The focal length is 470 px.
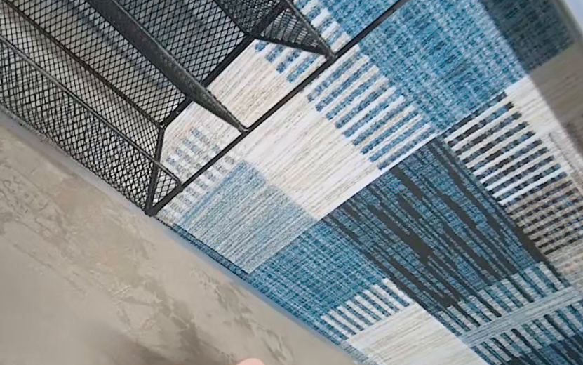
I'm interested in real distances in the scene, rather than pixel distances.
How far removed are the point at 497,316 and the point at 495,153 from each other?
0.904 feet

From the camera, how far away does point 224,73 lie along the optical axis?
0.48m

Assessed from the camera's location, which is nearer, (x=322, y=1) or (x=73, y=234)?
(x=73, y=234)

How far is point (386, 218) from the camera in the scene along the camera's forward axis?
62.8 centimetres

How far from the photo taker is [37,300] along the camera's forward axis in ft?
1.04

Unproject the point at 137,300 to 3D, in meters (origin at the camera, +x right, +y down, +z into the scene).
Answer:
(-0.139, 0.100, 0.412)

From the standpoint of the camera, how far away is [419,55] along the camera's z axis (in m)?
0.52

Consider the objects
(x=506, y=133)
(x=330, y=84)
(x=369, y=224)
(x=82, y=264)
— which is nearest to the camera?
(x=82, y=264)

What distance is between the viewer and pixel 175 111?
451 mm

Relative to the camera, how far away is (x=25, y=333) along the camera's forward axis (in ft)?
0.96

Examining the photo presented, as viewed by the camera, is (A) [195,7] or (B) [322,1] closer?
(A) [195,7]

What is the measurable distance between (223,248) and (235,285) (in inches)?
2.03

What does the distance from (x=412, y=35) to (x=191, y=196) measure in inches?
9.90

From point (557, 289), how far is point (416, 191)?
26.9cm

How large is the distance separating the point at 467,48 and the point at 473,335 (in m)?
0.43

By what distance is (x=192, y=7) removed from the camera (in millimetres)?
423

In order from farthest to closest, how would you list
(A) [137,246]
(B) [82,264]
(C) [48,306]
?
1. (A) [137,246]
2. (B) [82,264]
3. (C) [48,306]

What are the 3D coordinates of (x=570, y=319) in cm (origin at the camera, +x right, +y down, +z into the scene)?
(35.7, 18.4, 79.4)

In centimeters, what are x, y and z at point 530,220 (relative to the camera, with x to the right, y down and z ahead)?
(25.5, 4.8, 66.7)

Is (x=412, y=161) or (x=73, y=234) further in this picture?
(x=412, y=161)

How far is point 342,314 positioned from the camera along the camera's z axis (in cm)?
71.9

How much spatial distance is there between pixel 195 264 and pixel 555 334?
1.816ft

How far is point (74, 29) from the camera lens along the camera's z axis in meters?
0.40
